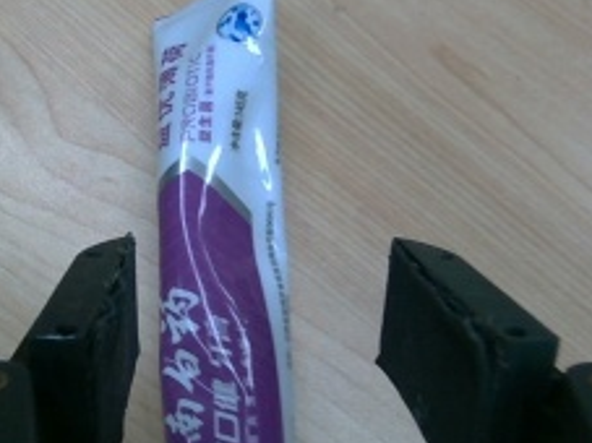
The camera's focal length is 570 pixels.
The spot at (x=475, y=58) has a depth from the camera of 21.0 cm.
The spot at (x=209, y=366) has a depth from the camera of 13.7 cm.
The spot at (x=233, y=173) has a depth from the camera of 15.0 cm.
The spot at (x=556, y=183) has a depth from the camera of 20.1 cm.
